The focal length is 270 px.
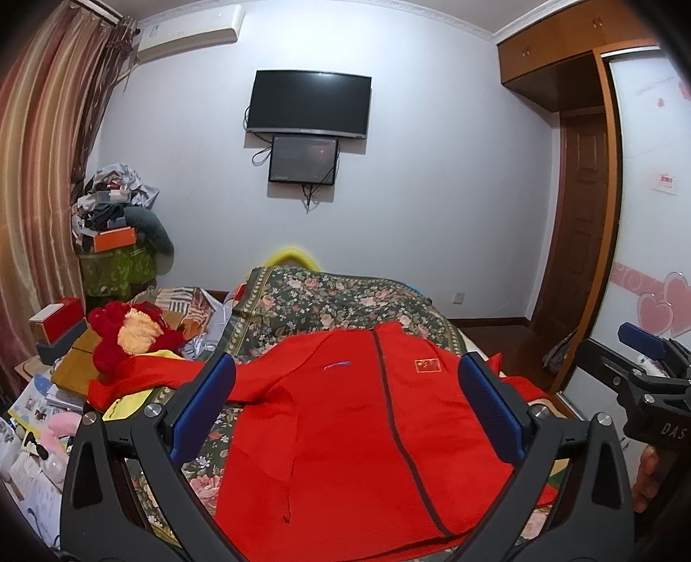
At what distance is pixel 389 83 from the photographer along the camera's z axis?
135.8 cm

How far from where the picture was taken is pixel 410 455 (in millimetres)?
331

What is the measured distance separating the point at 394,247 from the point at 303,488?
5.206 ft

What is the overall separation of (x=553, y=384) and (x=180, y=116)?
2.81m

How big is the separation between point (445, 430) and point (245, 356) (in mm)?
530

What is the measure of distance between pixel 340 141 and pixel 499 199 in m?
1.25

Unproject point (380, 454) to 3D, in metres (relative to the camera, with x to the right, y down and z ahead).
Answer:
(0.053, 0.266, 0.339)

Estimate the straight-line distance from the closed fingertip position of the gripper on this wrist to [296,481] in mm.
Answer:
303

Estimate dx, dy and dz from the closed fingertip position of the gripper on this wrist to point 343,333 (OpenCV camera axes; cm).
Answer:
(-0.6, 10.4, 54.8)

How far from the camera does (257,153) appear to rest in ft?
4.67

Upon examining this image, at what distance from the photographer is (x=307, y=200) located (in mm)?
1562

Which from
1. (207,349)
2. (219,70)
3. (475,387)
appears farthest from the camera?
(219,70)

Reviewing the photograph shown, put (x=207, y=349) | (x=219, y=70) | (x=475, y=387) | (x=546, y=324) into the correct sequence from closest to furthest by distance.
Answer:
(x=475, y=387), (x=207, y=349), (x=219, y=70), (x=546, y=324)

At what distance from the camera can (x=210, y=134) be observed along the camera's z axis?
133.3 cm

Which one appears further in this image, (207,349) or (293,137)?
(293,137)

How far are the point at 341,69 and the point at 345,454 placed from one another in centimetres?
186.3

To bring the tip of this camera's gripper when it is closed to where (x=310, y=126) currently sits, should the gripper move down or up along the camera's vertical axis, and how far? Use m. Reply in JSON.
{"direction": "up", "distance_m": 0.923}

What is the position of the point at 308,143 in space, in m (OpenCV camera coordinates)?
(-0.213, -0.786, 1.378)

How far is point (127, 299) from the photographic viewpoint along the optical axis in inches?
45.43

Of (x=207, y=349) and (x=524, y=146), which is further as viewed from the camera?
(x=524, y=146)

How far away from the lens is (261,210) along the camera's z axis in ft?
5.07

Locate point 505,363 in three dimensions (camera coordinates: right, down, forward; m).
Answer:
(1.100, 0.572, 1.515)

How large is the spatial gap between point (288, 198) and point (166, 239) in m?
0.85

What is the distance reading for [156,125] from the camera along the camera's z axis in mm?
1230

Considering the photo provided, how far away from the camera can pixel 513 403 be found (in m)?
0.07

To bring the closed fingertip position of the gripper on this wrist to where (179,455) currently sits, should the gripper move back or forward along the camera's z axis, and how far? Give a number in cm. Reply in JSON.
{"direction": "back", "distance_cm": 7.2}

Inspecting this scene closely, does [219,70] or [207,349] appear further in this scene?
[219,70]
